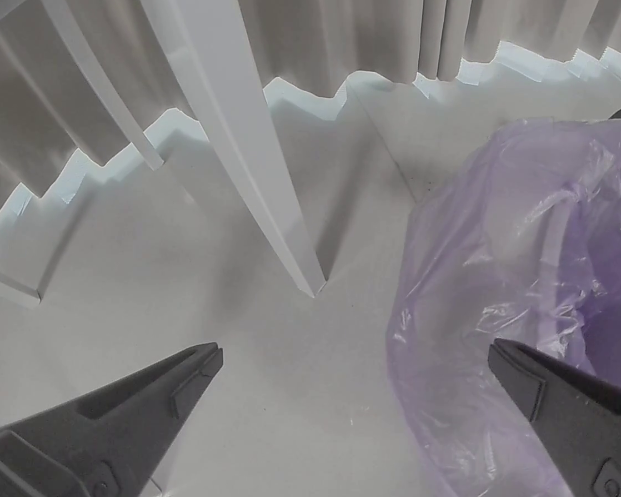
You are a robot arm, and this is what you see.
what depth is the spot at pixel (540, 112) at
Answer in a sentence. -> The distance between the lens and the spot at pixel (540, 112) is 0.423 m.
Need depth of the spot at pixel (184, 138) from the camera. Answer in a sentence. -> Along the camera's viewing axis, the spot at pixel (184, 138) is 0.512 m out.
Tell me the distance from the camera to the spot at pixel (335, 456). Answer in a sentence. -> The distance between the lens and the spot at pixel (335, 456) is 0.273 m.
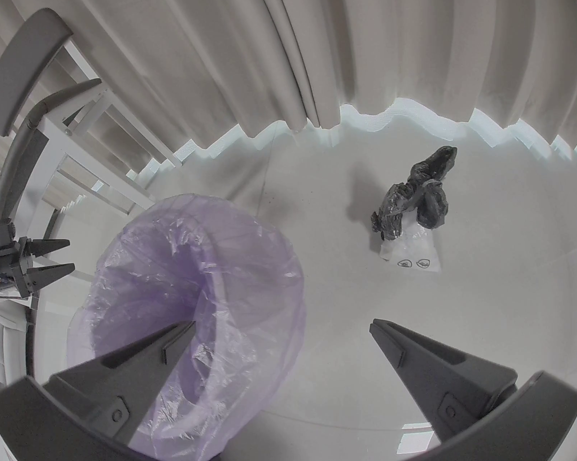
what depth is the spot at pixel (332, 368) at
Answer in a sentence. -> The distance between the lens and the spot at pixel (332, 368) is 0.266 m.
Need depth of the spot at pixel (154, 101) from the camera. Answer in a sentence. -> Along the camera's viewing axis, the spot at pixel (154, 101) is 0.485 m out.
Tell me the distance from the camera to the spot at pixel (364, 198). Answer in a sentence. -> The distance between the lens and the spot at pixel (364, 198) is 0.380 m.
